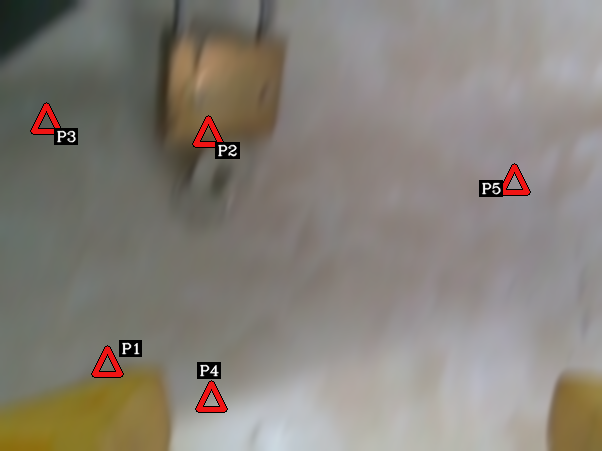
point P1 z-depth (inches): 5.8
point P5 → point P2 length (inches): 4.3
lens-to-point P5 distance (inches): 7.9
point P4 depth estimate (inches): 6.1
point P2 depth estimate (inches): 5.8
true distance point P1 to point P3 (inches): 2.4
